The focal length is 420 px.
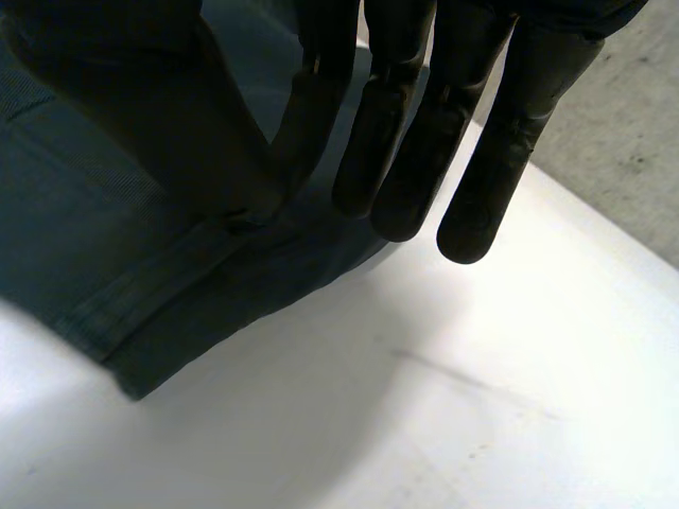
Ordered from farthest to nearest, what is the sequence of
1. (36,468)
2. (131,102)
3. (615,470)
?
(615,470)
(36,468)
(131,102)

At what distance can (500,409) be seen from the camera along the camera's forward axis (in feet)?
0.53

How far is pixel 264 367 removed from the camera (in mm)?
129

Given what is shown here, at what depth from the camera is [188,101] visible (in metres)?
0.07

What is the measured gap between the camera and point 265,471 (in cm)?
10.6

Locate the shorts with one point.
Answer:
[85,234]

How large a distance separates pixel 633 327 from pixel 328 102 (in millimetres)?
278

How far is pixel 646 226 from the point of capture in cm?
52.4

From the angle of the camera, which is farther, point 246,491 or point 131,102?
point 246,491

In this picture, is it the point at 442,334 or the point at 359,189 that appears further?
the point at 442,334

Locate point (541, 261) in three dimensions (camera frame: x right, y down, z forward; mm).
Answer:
(147, 7, 298)

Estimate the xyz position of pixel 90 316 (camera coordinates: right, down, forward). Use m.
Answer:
(-0.067, 0.018, 0.113)

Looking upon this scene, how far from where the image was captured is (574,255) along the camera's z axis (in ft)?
1.14

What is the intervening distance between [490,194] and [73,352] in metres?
0.12

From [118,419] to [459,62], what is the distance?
129 mm

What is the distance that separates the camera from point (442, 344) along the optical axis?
6.95 inches

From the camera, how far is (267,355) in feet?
0.44

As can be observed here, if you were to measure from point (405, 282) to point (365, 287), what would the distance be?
2.7cm
